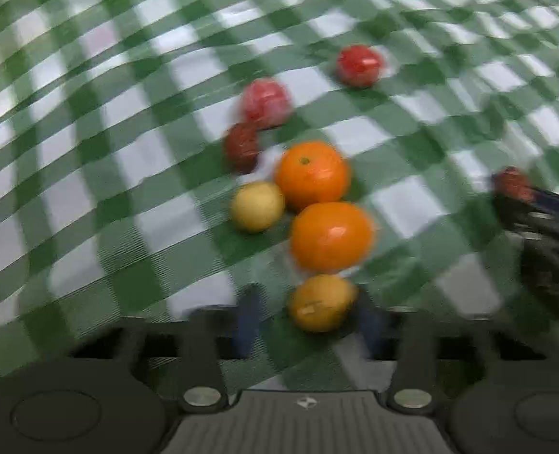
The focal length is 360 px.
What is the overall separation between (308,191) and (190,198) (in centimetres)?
6.8

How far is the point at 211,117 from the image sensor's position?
224 millimetres

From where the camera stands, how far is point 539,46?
248mm

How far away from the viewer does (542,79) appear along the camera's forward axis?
0.226 meters

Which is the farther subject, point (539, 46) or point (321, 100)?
point (539, 46)

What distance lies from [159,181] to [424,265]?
0.155 metres

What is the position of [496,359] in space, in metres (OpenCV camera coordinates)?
(0.048, 0.031, 0.066)

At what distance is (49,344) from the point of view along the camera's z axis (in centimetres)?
16.0

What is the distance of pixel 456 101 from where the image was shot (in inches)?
8.53

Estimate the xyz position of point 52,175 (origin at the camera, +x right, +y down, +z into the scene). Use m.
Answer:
(-0.160, -0.033, 0.214)

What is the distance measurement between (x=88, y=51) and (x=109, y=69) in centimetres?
5.5

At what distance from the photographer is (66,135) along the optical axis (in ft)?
0.751

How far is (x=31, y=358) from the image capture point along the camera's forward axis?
156 millimetres

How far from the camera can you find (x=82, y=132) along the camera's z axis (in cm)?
22.8

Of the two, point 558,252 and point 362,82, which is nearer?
point 558,252

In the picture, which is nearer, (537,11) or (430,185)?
(430,185)

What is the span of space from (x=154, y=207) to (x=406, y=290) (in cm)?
14.2

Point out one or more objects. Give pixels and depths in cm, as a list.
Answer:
- pink wrapped fruit [265,100]: 20.2 cm
- red wrapped fruit [359,64]: 22.1 cm
- pale yellow fruit [257,206]: 17.6 cm
- small yellow-orange fruit [322,302]: 14.7 cm
